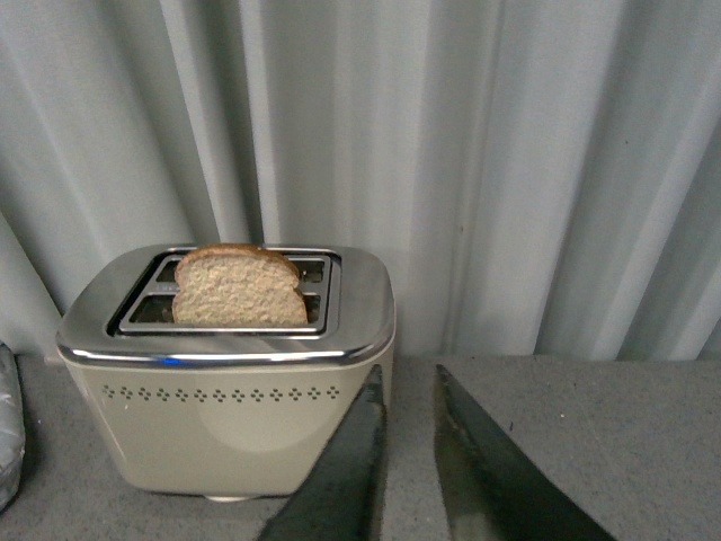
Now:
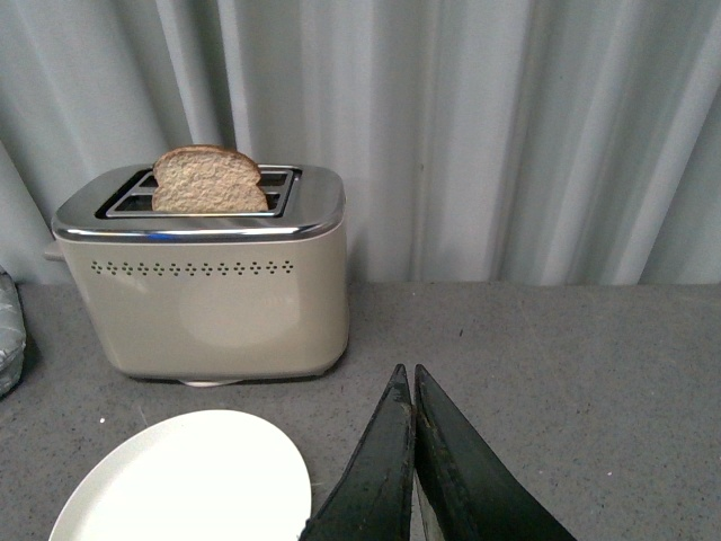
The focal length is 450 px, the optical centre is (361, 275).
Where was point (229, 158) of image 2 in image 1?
[263, 261]
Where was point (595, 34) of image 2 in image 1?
[673, 101]
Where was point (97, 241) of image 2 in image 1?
[109, 366]
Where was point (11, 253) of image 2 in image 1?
[11, 328]
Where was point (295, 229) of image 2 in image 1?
[342, 353]
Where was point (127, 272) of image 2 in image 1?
[145, 397]
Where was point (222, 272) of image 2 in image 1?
[256, 398]
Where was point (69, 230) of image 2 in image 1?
[75, 351]
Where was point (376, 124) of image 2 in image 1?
[419, 194]
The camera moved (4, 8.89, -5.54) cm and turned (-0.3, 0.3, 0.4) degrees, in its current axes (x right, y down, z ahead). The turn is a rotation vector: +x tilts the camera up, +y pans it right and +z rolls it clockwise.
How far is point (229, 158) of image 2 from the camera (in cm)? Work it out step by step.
Same point in image 1: (263, 261)
Lens distortion: small
With the camera's turn undone = (263, 261) rotated by (0.3, -0.3, -0.4) degrees = (260, 259)
Parallax in y = 259 - 158 = 101 px
Pixels from centre = 259 - 275 = -16 px
Depth = (focal length * move down - pixels from centre * move ahead) / parallax = (450 * 8.89 - (-16) * (-5.54)) / 101 = (4000.5 - 88.64) / 101 = 3911.86 / 101 = 38.7 cm
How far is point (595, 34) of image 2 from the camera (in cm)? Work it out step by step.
Same point in image 1: (673, 101)
Lens distortion: small
With the camera's turn undone = (673, 101) rotated by (0.3, -0.3, -0.4) degrees = (669, 97)
Parallax in x = 669 - 595 = 74 px
Pixels from centre = 669 - 361 = 308 px
Depth = (focal length * move right - pixels from centre * move ahead) / parallax = (450 * 4 - 308 * (-5.54)) / 74 = (1800 - (-1706.32)) / 74 = 3506.32 / 74 = 47.4 cm
